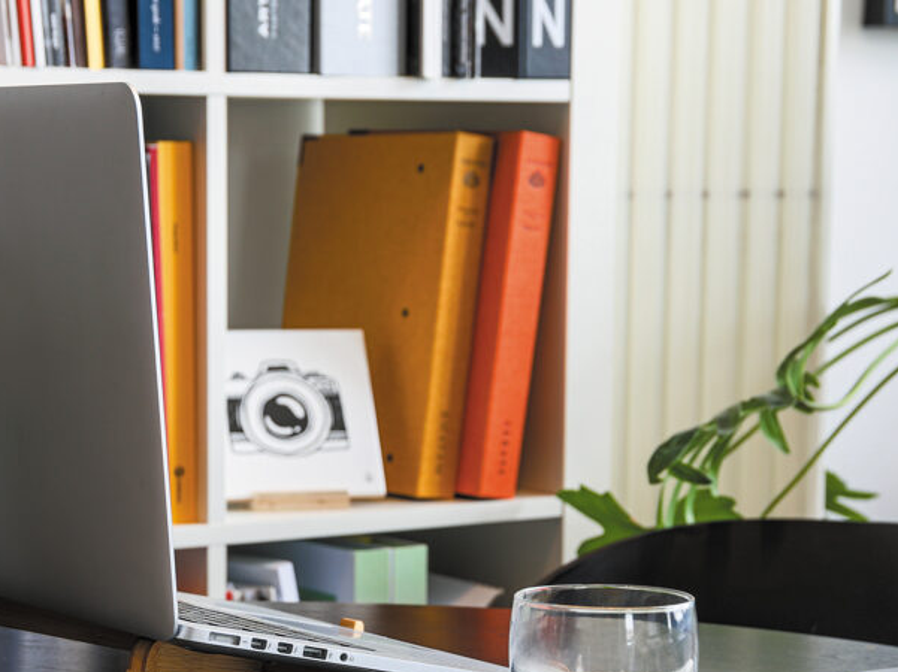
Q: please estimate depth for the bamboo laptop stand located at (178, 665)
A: roughly 1.29m
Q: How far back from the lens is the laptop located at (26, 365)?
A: roughly 1.31m
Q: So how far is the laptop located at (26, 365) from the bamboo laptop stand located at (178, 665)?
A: roughly 0.17m
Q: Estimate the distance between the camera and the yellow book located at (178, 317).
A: roughly 2.03m
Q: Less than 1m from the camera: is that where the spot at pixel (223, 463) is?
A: no
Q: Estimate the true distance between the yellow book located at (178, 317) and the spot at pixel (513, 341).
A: roughly 0.28m
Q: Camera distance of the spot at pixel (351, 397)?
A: roughly 2.13m
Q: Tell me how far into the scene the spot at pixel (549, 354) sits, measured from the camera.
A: roughly 2.19m
